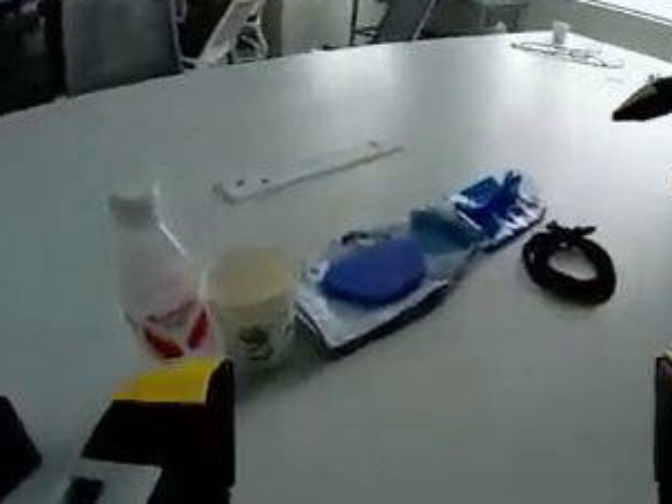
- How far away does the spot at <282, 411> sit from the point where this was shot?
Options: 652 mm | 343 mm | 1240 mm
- 343 mm
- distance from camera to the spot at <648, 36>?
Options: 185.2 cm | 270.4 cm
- 185.2 cm
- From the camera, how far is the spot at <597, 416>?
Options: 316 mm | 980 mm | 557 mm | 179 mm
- 316 mm
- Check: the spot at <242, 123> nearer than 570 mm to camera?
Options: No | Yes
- No
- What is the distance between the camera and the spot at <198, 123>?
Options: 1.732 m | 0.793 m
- 0.793 m
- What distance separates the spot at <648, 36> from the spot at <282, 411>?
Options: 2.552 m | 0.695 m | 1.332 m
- 2.552 m
